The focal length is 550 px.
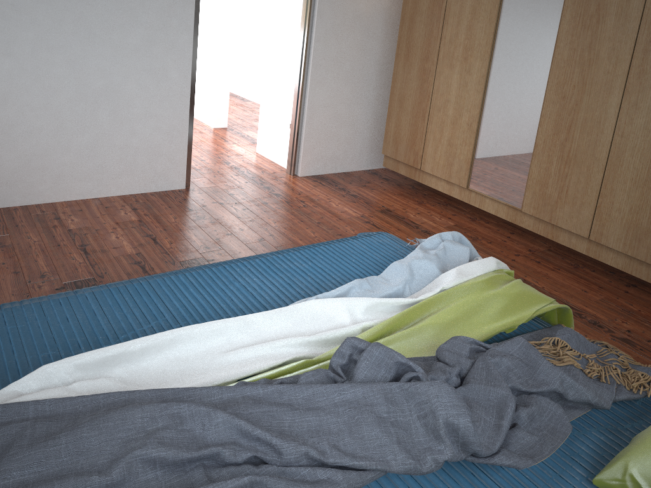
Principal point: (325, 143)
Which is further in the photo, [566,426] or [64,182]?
[64,182]

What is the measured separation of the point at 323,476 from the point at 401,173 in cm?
333

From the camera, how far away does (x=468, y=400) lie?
4.41 feet

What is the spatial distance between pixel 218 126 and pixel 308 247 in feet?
11.4

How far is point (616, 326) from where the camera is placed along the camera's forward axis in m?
2.63

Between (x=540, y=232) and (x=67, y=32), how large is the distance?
9.89 feet

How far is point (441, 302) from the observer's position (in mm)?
1906

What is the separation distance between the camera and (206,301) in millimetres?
1885

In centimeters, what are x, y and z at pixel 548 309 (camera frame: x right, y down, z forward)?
(78, 58, 194)

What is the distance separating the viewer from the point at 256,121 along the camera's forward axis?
6205mm

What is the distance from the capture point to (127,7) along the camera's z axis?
3.29 meters

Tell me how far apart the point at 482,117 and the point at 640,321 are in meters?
1.49

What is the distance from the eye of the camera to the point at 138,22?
336 cm

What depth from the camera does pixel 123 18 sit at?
330cm

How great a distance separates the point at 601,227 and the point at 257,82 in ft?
16.5

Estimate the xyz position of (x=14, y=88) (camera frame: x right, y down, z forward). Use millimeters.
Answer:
(-1716, -302, 3059)

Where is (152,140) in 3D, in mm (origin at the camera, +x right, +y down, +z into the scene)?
(-1123, -17, 3595)

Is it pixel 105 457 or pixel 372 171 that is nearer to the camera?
pixel 105 457

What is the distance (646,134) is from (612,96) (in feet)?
0.85

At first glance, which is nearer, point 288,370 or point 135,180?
point 288,370

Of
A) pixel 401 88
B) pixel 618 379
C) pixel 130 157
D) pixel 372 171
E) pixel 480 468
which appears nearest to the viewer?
pixel 480 468

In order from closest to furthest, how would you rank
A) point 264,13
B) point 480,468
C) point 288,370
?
1. point 480,468
2. point 288,370
3. point 264,13

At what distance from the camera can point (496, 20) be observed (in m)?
3.51
